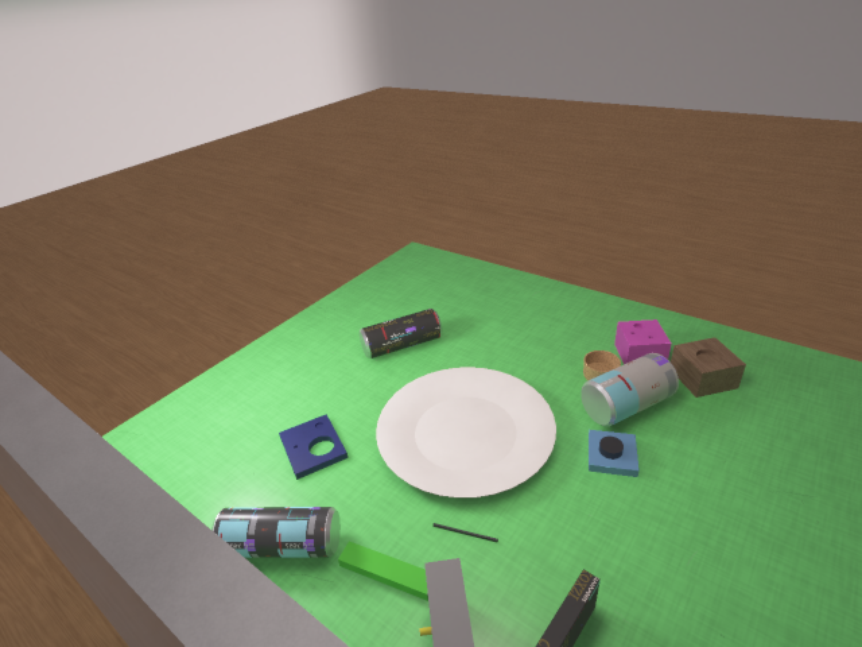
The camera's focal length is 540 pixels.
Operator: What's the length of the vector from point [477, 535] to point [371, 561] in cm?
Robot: 12.2
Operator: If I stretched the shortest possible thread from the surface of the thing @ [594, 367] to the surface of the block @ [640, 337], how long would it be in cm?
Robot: 1.6
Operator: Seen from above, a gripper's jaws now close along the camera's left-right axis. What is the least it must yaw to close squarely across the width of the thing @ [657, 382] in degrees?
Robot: 65
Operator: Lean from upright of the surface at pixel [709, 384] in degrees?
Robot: 0
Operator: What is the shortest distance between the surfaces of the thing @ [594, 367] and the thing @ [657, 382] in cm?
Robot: 1.3
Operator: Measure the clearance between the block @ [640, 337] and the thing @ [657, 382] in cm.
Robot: 2.7
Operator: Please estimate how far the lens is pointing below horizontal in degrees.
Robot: 34
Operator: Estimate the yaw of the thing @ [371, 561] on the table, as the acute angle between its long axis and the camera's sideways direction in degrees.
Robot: 24
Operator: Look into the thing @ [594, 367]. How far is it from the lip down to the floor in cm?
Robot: 2.1
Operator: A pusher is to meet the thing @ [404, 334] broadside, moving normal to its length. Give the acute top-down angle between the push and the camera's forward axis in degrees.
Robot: 23
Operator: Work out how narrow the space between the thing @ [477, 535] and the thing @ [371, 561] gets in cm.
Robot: 5.8
